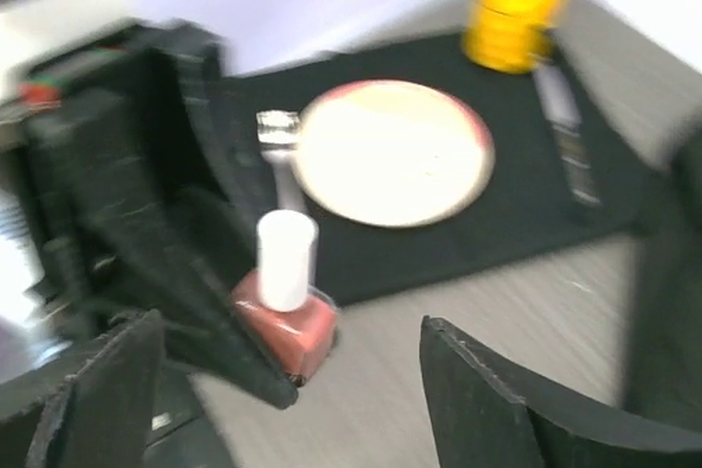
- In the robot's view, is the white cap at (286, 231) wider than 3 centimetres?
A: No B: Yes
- A: No
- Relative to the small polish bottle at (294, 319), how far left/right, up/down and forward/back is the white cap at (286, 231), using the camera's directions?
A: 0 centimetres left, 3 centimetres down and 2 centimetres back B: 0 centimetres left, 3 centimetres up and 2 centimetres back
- B: 0 centimetres left, 3 centimetres up and 2 centimetres back
